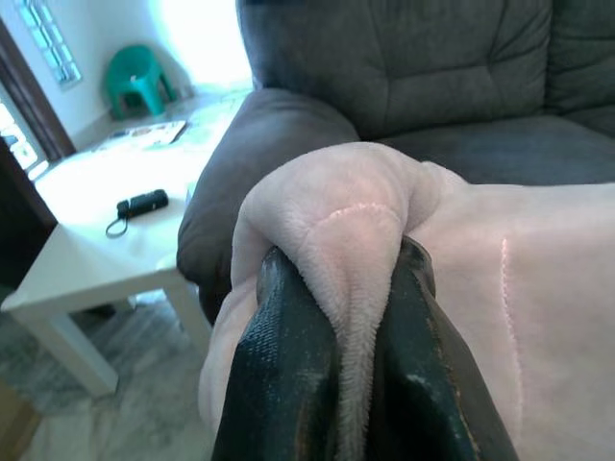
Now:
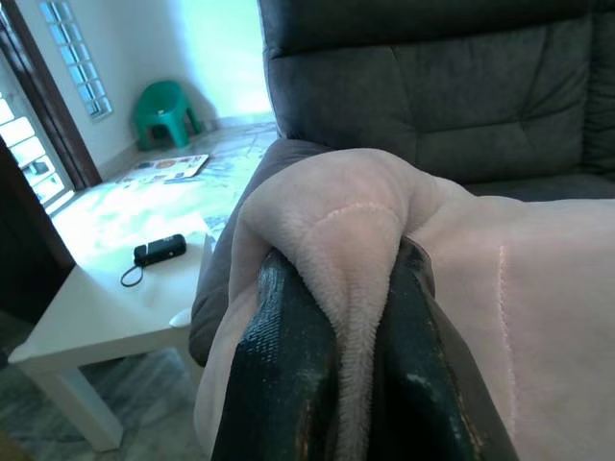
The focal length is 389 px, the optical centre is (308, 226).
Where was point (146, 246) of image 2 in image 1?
[128, 201]
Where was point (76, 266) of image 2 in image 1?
[59, 224]
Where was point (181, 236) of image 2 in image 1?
[162, 191]
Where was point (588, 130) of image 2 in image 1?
[551, 72]
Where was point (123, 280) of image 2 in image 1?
[107, 232]
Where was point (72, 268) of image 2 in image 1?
[55, 226]
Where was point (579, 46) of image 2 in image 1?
out of view
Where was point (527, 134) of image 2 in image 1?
[493, 77]
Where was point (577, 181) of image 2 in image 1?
[539, 121]
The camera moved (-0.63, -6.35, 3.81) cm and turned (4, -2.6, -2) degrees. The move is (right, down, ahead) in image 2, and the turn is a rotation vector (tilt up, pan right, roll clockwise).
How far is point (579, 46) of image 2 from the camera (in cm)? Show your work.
In image 1: out of view, so can't triangulate
Depth ≈ 82.9 cm
